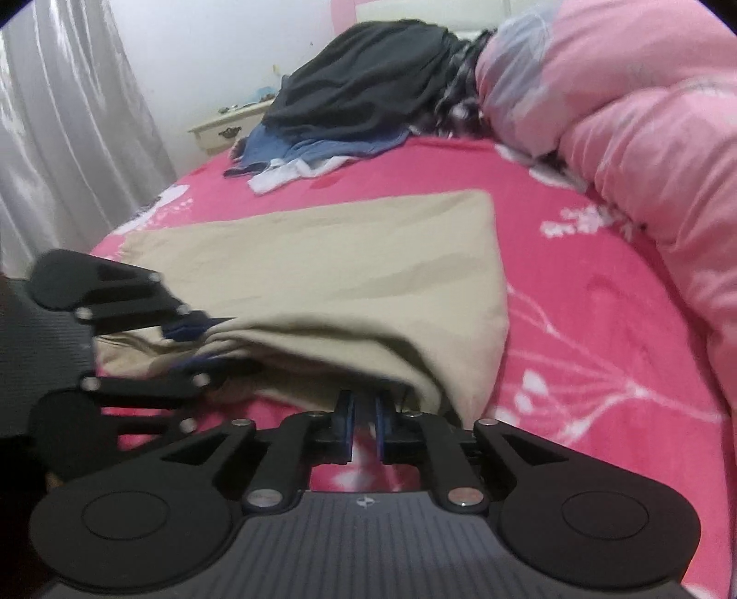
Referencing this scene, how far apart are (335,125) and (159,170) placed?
1246 mm

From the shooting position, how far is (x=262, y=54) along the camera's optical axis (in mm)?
1340

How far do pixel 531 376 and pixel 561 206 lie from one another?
22.4cm

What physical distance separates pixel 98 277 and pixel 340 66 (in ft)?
1.939

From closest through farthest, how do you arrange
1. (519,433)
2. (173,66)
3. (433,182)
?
1. (519,433)
2. (433,182)
3. (173,66)

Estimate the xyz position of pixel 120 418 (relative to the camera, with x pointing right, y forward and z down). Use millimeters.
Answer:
(-116, 126, 49)

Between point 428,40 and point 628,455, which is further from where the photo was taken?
point 428,40

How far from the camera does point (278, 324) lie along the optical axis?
0.171 metres

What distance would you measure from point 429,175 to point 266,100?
3.920 feet

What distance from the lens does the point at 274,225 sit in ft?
1.110

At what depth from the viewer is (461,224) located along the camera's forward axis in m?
0.268

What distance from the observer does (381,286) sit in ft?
0.789

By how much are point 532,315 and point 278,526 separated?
209mm

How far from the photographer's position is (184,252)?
1.120ft

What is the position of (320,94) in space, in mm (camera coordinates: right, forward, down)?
(-86, 548, -414)

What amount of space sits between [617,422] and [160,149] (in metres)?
1.829

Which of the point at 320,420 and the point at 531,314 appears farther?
the point at 531,314

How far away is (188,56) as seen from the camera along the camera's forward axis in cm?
115.9

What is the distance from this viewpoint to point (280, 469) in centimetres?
6.7

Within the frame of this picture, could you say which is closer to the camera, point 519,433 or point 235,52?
point 519,433

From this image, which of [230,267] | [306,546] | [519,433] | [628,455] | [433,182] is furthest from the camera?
[433,182]

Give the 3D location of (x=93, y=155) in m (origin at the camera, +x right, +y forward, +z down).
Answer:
(-1.146, 0.985, -0.668)

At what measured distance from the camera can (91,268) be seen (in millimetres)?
148
